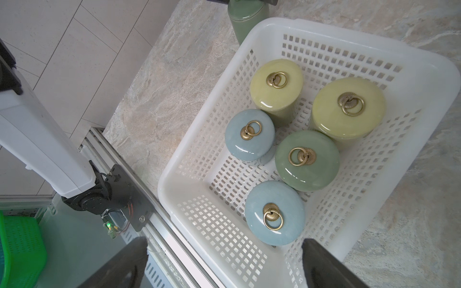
**Question:** In this shot, which object is farther from the gripper's fingertips, the green jar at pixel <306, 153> or the basket at pixel <207, 182>?
**Answer:** the basket

**Question:** What sideways direction in this view does the yellow canister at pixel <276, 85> need to be moved for it to be in line with the gripper?
**Answer:** left

**Question:** For moving the basket at pixel <207, 182> to the yellow canister, state the direction in the image: up or down.
**Answer:** up

**Question:** In comparison to the yellow canister, how is the basket at pixel <207, 182> placed relative to the camera: closer or farther?
**Answer:** farther

